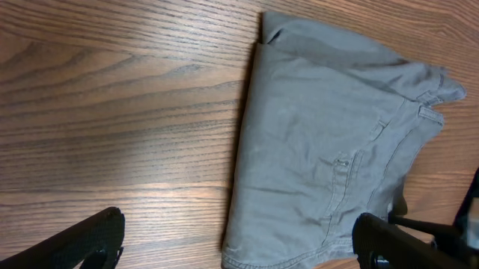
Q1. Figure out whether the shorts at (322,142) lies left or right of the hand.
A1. right

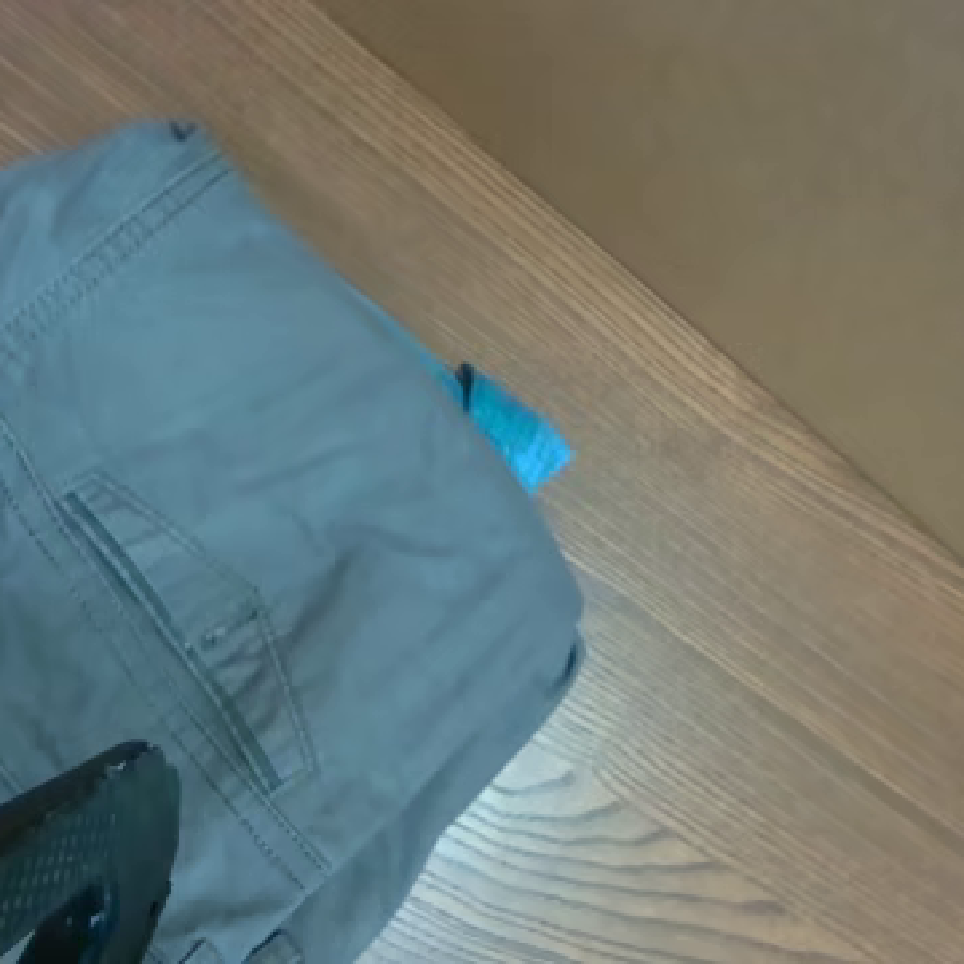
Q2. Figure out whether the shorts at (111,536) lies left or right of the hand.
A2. left

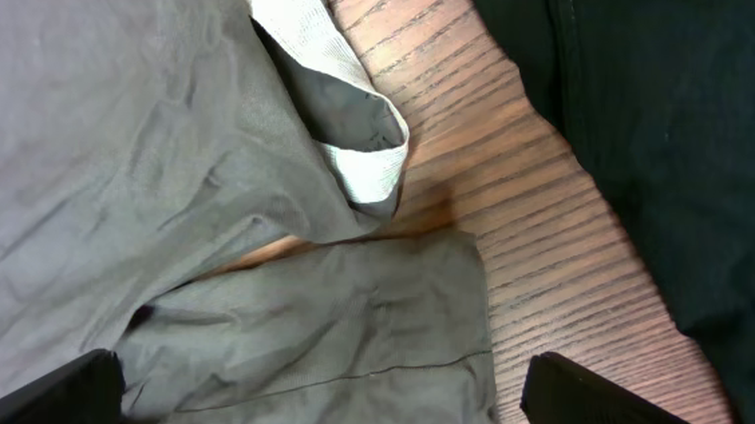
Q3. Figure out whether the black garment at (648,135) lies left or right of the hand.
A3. right

